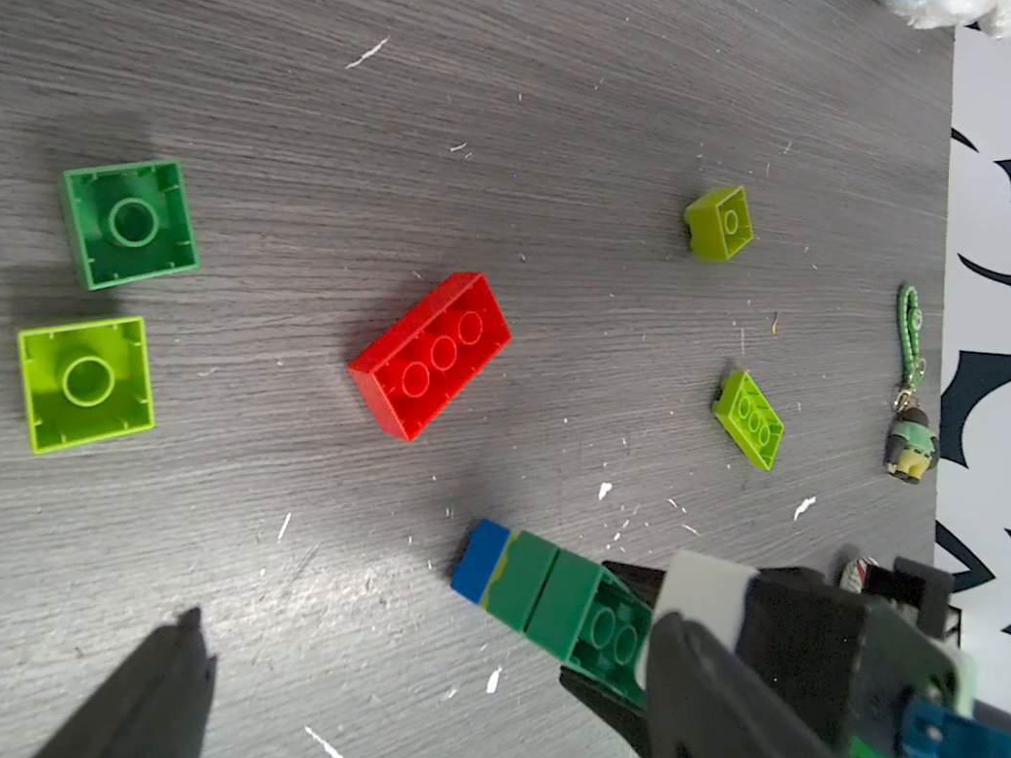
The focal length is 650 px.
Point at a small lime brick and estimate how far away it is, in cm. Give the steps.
Location: (719, 223)
Edge pixels: (711, 191), (725, 260)
Size in pixels = √((725 − 711)² + (260 − 191)²) = 70 px
Physical size ≈ 3.8 cm
Depth = focal length × physical size ÷ size in pixels = 650 × 3.8 ÷ 70 = 35.3 cm
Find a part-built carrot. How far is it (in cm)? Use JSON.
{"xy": [550, 601], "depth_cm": 23.7}
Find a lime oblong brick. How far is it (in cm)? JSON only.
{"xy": [748, 417], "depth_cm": 40.8}
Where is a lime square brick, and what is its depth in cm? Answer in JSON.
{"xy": [84, 383], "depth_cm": 18.5}
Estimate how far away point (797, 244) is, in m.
0.47
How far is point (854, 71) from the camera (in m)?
0.52
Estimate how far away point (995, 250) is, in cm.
66.4
